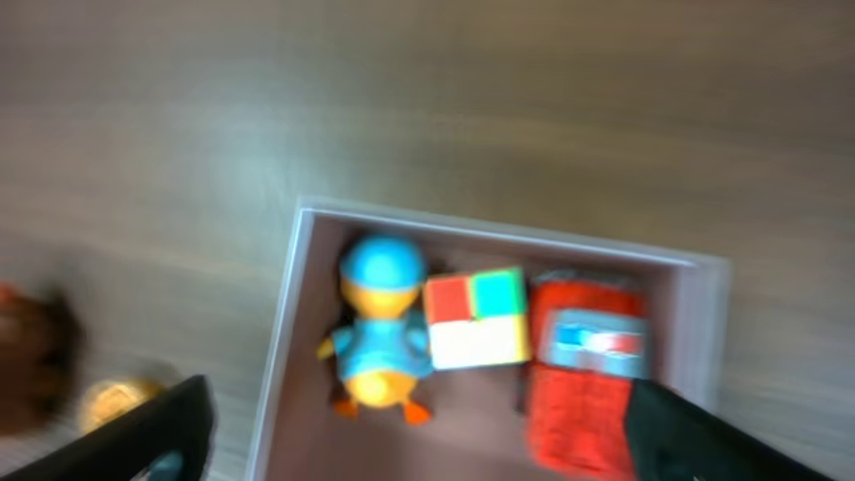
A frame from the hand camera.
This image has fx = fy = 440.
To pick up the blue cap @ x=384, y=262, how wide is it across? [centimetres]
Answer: Approx. 3.4 cm
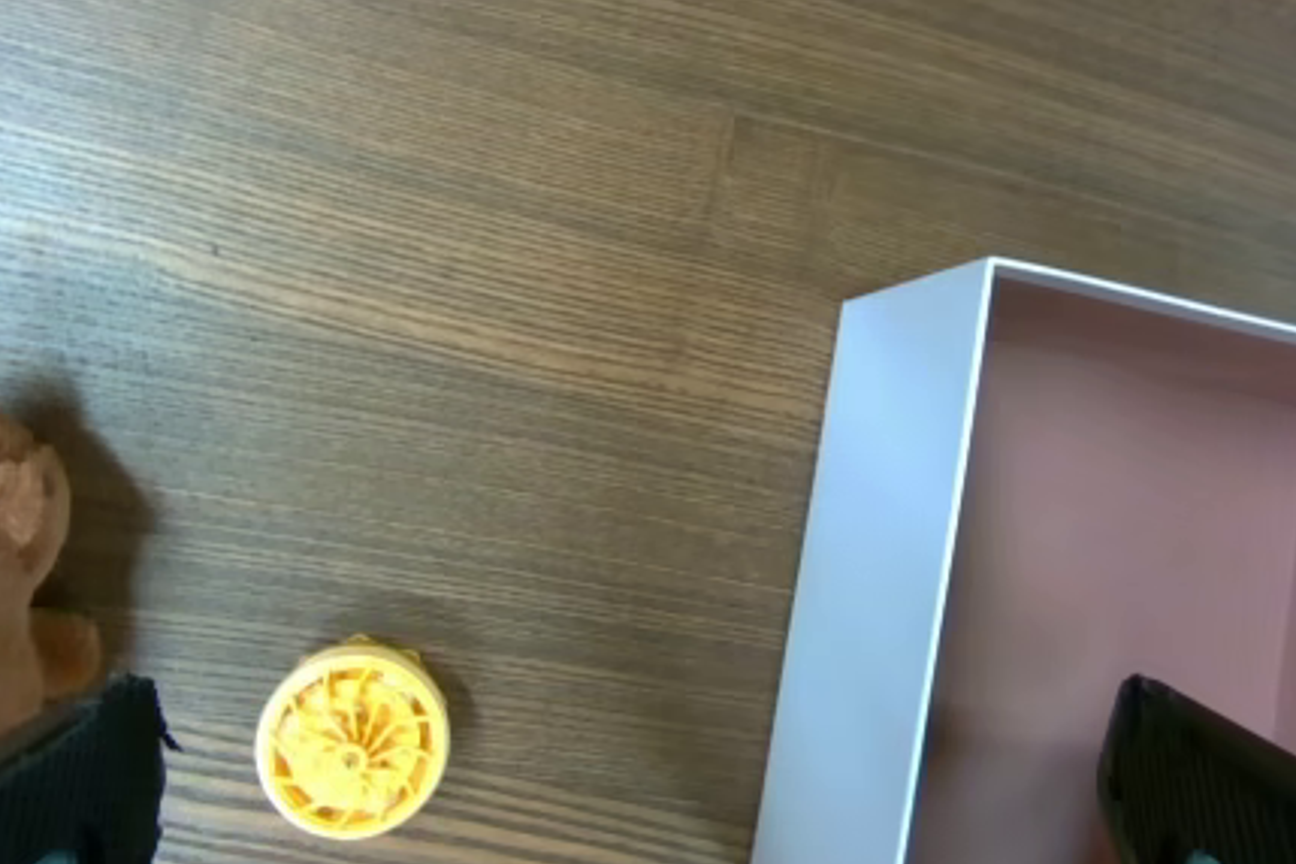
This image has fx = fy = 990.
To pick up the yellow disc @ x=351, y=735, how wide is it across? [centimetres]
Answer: Approx. 5.2 cm
